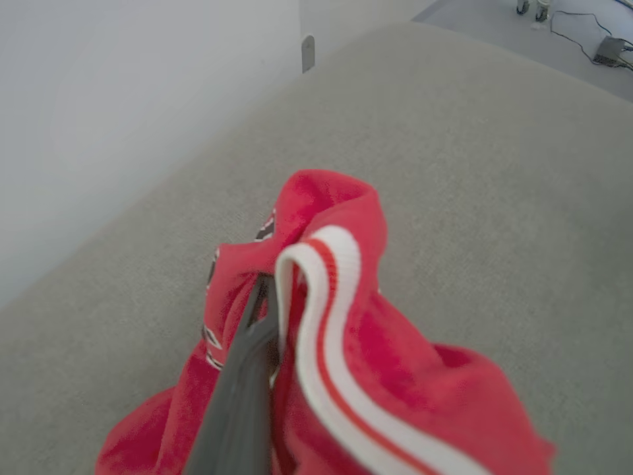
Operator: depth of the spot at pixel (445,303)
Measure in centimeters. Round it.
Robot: Approximately 28 centimeters.
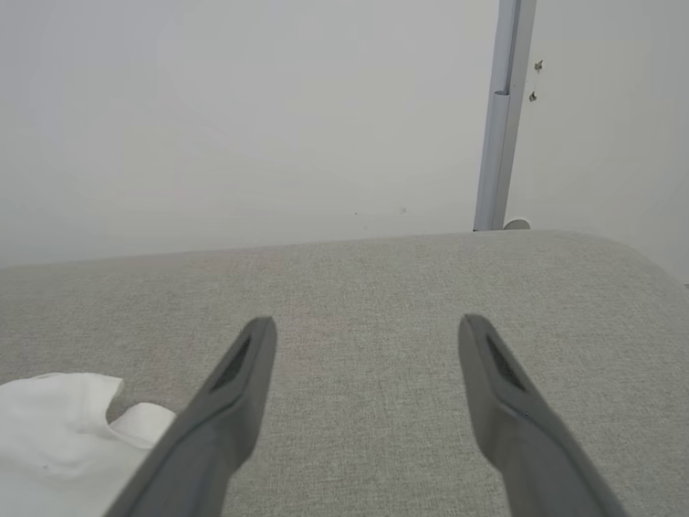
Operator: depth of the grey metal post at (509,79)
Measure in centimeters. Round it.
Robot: Approximately 56 centimeters.
